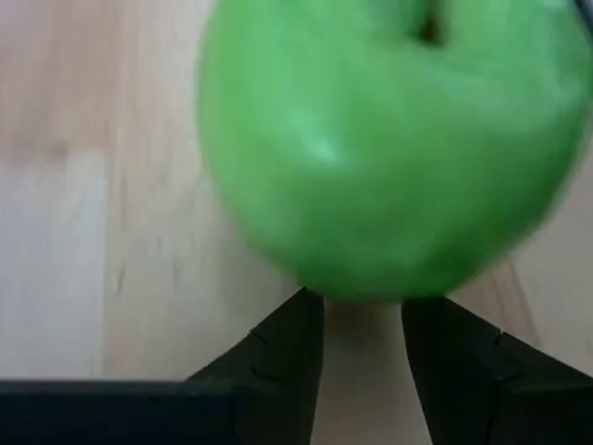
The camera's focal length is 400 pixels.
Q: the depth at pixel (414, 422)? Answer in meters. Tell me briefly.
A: Its depth is about 0.106 m.
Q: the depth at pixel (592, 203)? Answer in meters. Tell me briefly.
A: Its depth is about 0.138 m.
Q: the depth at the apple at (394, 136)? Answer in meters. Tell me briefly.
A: Its depth is about 0.063 m.
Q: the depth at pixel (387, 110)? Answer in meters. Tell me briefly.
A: Its depth is about 0.063 m.
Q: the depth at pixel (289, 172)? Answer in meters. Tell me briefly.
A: Its depth is about 0.067 m.
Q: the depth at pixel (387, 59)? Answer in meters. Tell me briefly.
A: Its depth is about 0.064 m.
